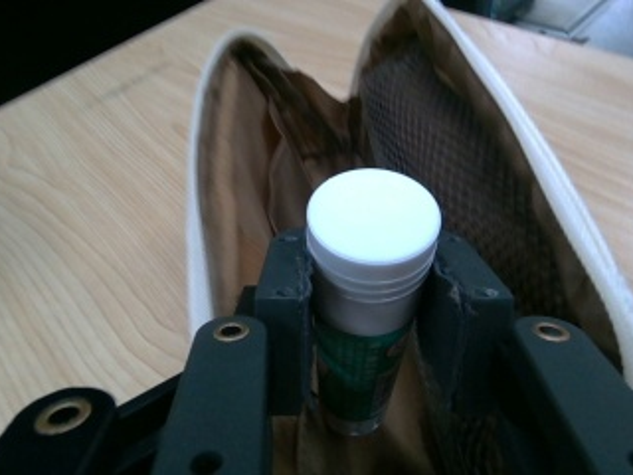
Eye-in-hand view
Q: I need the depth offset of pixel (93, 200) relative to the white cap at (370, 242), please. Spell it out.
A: twenty-one centimetres
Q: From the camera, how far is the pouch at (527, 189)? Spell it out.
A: eleven centimetres
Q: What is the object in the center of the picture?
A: It is a small tube-shaped container with a white top and a green label.
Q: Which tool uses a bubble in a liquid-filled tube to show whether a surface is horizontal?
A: A spirit level
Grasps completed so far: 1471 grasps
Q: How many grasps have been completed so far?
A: 1471 grasps
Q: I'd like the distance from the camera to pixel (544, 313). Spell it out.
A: eleven centimetres
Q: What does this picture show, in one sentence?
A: A dark gripper is holding a green and white tube at an open, brown-lined pouch on a wood-grain surface.
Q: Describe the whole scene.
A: A dark two-fingered gripper holds a small green and white tube upright over an open pouch. The pouch has a brown lining, a dark mesh pocket and pale edges. It rests on a light wood-grain surface.
